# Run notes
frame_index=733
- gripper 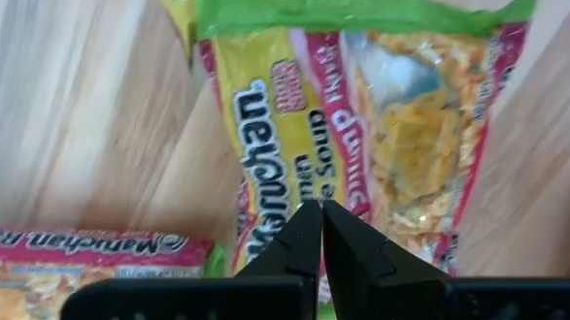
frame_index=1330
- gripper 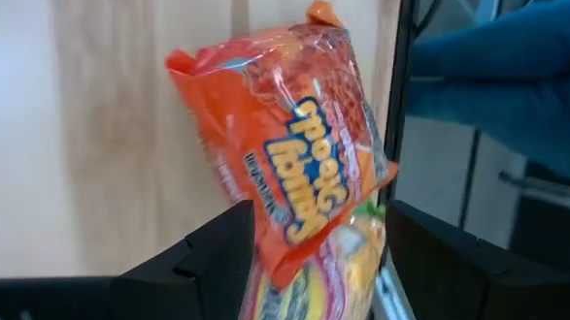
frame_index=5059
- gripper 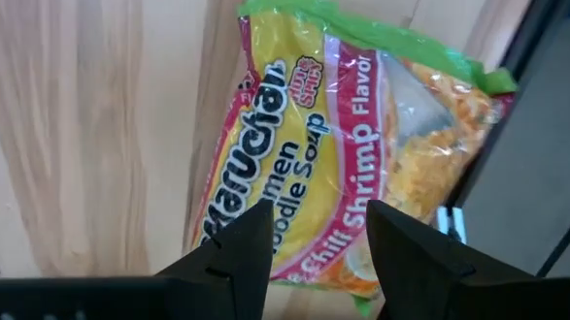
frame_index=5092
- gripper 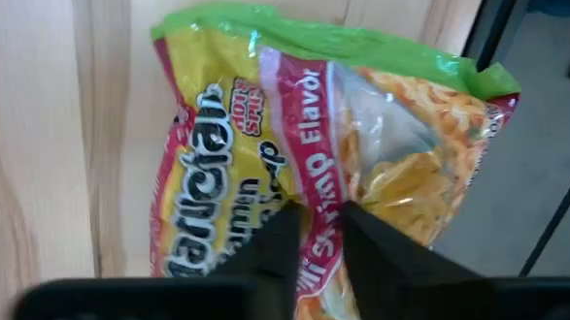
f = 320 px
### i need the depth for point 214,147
3.6 in

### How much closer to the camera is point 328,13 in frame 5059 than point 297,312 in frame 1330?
4.2 in

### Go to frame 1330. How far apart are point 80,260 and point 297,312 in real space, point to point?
5.5 in

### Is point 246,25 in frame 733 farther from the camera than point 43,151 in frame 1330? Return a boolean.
False

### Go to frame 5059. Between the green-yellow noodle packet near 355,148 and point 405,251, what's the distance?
1.9 in

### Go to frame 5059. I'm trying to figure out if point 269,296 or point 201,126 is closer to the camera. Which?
Point 201,126

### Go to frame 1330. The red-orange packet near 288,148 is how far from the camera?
6.9 in

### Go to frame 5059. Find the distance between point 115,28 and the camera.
4.9 in

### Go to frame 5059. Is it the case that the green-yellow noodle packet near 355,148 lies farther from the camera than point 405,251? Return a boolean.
True

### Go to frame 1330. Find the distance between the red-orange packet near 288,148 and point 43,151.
5.0 in

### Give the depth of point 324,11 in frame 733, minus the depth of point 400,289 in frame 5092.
2.0 in

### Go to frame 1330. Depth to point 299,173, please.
7.2 in

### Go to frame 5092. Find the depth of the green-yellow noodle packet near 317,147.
3.6 in

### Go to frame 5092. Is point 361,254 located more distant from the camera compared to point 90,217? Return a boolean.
False

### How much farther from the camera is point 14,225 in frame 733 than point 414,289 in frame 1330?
3.0 in

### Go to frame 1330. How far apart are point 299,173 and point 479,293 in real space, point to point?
5.0 in

